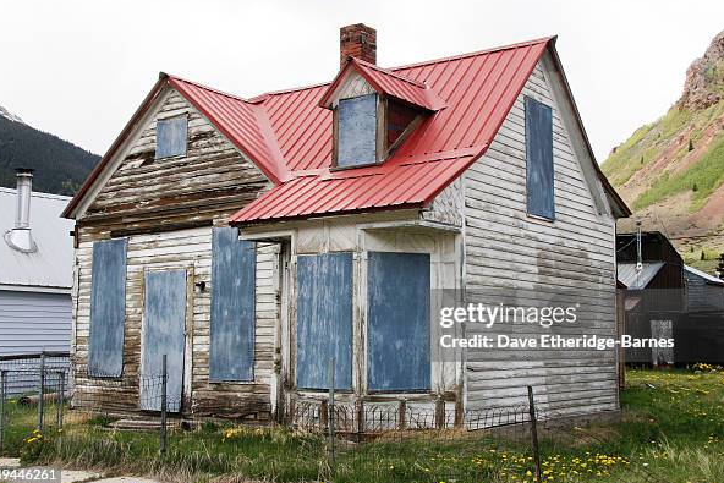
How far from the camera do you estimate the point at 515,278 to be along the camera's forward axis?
55.9 feet

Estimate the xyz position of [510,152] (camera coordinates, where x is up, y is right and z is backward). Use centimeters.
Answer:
(163, 270, -1739)

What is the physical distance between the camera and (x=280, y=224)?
1588cm

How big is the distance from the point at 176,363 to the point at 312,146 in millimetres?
4949

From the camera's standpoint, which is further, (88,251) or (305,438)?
(88,251)

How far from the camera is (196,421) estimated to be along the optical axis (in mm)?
17752

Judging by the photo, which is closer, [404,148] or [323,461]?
[323,461]

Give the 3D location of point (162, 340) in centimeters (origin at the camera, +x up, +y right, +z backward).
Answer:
(-195, -393, -1873)

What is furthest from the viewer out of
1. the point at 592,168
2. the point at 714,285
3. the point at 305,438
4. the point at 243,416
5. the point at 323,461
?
the point at 714,285

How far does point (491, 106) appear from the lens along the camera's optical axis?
16932mm

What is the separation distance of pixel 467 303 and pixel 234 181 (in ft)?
17.7

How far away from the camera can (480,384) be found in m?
15.5

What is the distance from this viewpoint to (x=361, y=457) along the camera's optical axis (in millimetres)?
12756

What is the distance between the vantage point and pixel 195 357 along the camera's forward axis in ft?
59.4

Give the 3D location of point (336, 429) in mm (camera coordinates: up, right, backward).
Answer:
(-2936, -391, -14880)

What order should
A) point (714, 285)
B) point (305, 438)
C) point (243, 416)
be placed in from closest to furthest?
point (305, 438) → point (243, 416) → point (714, 285)

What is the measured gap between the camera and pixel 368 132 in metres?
16.7

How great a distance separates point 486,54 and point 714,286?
36.6 meters

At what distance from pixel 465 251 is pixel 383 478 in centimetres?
525

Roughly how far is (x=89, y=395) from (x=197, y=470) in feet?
28.7

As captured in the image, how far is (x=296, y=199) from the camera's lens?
16153mm

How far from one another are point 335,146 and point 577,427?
277 inches
